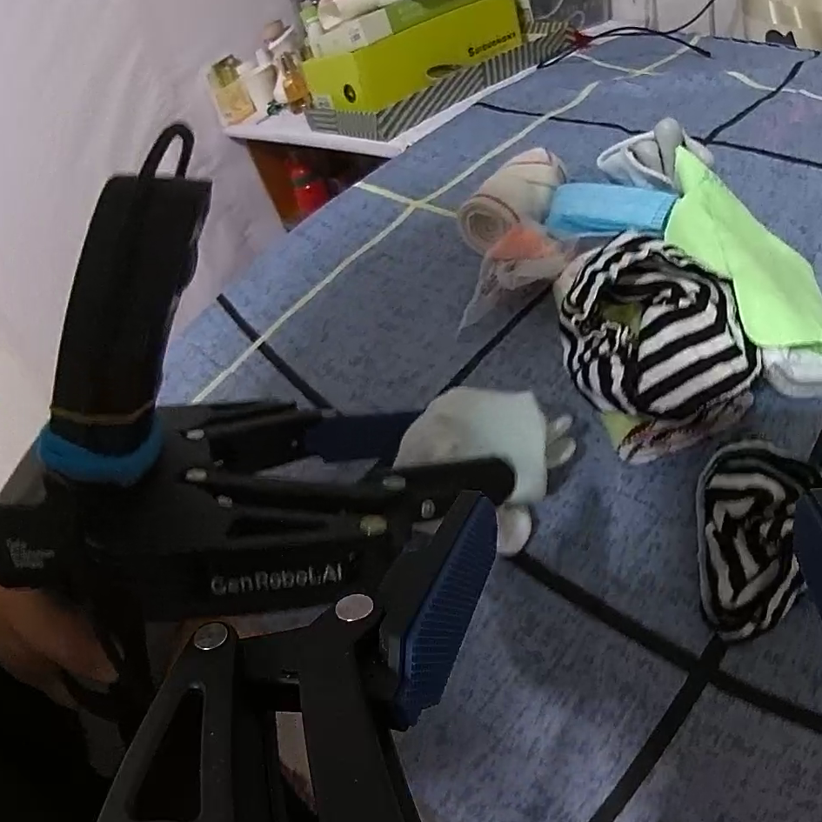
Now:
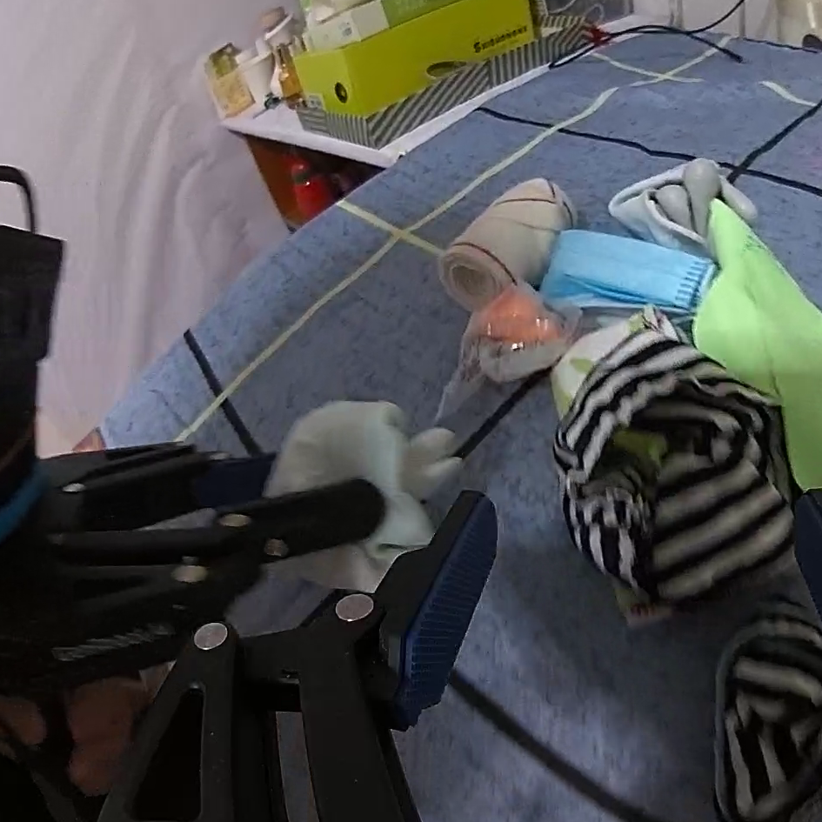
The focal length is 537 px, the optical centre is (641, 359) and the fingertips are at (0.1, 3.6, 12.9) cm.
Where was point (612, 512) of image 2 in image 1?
[606, 342]
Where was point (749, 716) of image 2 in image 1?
[723, 518]
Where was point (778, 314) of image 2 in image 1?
[732, 227]
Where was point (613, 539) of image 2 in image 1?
[607, 366]
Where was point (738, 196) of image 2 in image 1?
[699, 147]
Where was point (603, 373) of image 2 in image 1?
[596, 255]
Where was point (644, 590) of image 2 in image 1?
[633, 405]
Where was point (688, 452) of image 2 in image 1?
[660, 305]
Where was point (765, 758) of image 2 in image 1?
[740, 554]
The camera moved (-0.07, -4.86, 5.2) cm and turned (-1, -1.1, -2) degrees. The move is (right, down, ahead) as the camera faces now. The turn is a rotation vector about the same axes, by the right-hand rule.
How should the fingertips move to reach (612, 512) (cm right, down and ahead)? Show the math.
Match in image 1: (606, 342)
Lens distortion: small
Without the rotation = (606, 342) rotated by (1, 1.1, 2) degrees = (617, 332)
Shift in y = 332 - 512 = -180 px
Pixels from centre = 332 - 359 = -27 px
Depth = (focal length * move down - pixels from centre * move ahead) / shift = (537 * (-4.86) - (-27) * 5.2) / (-180) = (-2609.82 - (-140.4)) / (-180) = -2469.42 / (-180) = 13.7 cm
Right of the camera = (x - centre x) * depth / focal length = (612 - 641) * 13.7 / 537 = -0.7 cm
Down from the camera = (y - centre y) * depth / focal length = (512 - 359) * 13.7 / 537 = 3.9 cm
Offset = (right, down, depth) - fingertips = (-0.7, 3.9, 13.7) - (0.1, 3.6, 12.9) = (-0.8, 0.3, 0.8) cm
Between the fingers? maybe
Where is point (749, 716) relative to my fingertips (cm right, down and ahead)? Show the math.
Match in image 1: (723, 518)
Lens distortion: too large to triangulate
Depth by eye ~ 12.7 cm
Right of the camera ~ 3.1 cm
Down from the camera ~ 10.3 cm
Offset = (right, down, depth) - fingertips = (3.1, 10.3, 12.7) - (0.1, 3.6, 12.9) = (3.0, 6.7, -0.2) cm
Between the fingers? no
